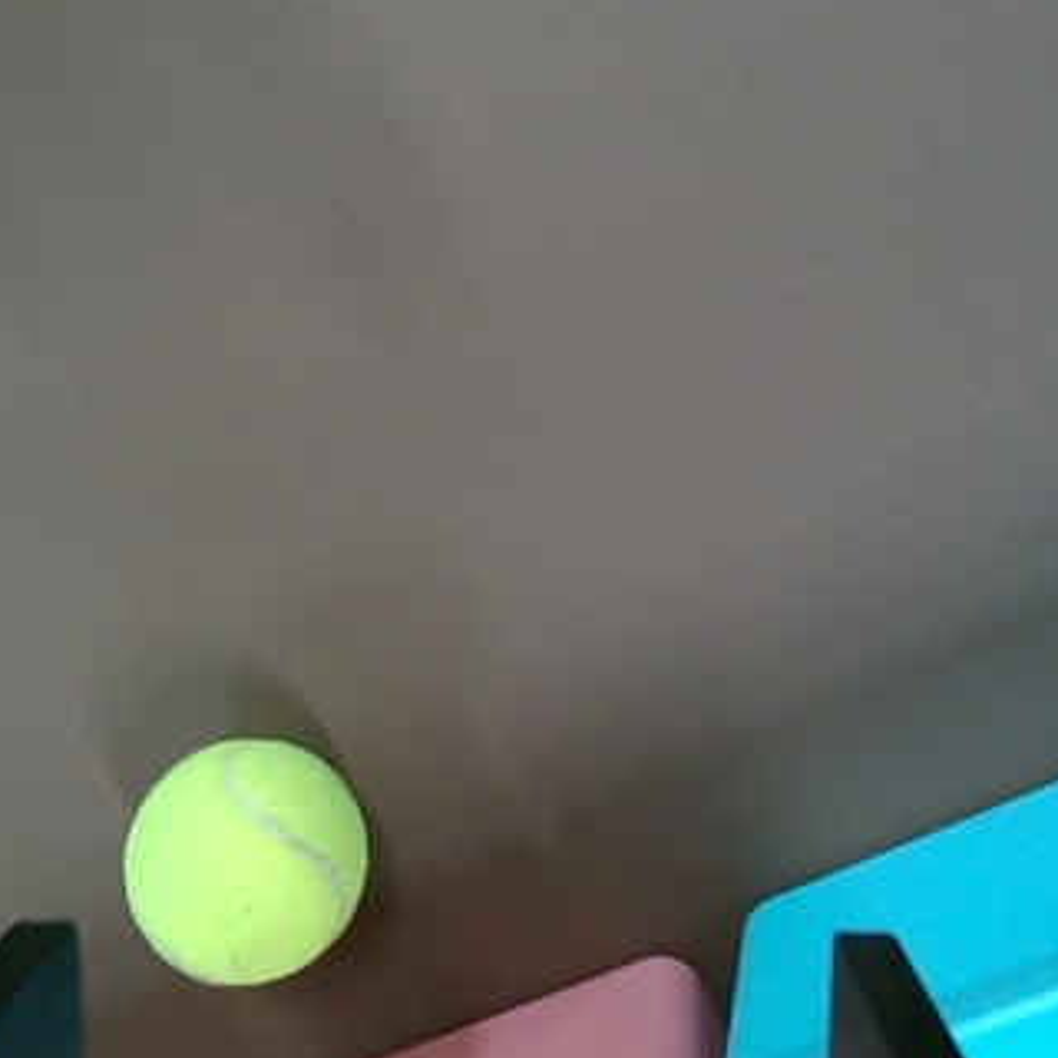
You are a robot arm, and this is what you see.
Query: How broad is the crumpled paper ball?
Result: I can't find the crumpled paper ball in this picture.
Query: What does the yellow-green tennis ball measure across?
Result: roughly 6.8 centimetres
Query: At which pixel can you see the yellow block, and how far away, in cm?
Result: This image doesn't seem to have a yellow block in it.
